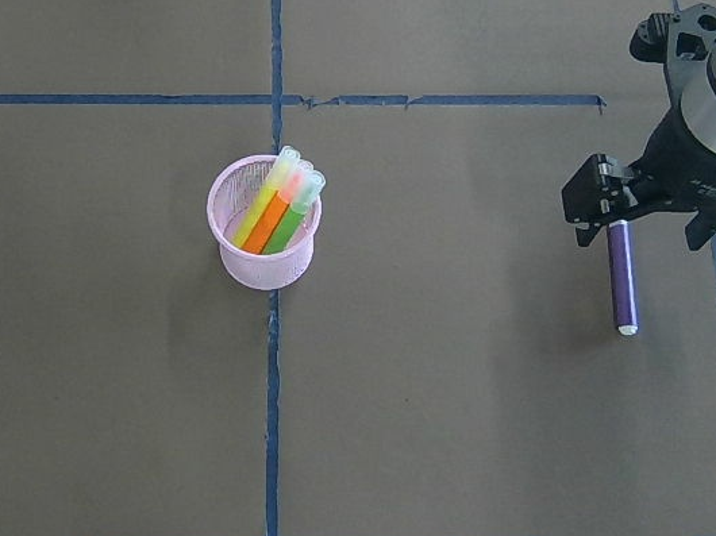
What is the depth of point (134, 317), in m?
0.824
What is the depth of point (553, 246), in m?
0.848
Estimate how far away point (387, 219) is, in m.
0.856
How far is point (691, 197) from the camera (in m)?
0.650
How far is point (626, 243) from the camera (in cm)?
84.2
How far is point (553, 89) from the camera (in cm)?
90.4
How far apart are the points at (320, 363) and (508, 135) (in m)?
0.282
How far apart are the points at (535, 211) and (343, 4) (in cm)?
27.8
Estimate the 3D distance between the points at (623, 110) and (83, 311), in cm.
53.5
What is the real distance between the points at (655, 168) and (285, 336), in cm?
33.5
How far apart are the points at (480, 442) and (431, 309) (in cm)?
11.9
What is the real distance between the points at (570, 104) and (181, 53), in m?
0.377
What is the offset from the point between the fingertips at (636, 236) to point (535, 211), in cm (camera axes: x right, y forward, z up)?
-6.1, 8.6, 2.1
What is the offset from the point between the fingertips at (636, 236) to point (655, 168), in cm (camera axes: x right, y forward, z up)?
-2.8, -11.4, 5.1
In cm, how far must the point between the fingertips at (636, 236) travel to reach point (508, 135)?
16.8
